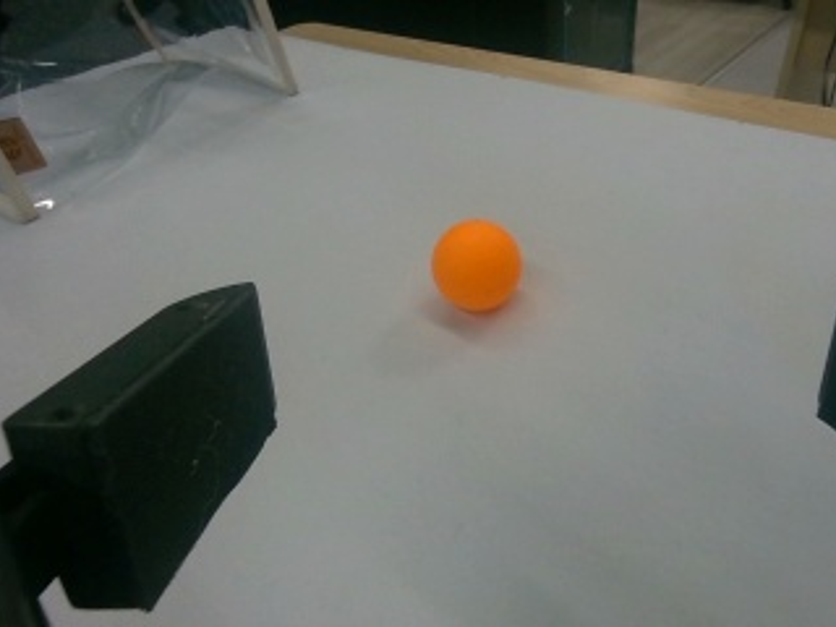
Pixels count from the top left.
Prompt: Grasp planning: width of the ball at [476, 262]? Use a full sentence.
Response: To fit around the ball at [476, 262], the fingers should spread 3.8 cm.

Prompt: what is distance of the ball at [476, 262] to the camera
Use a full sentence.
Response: Judging by eye, the ball at [476, 262] is 24.0 cm from the camera.

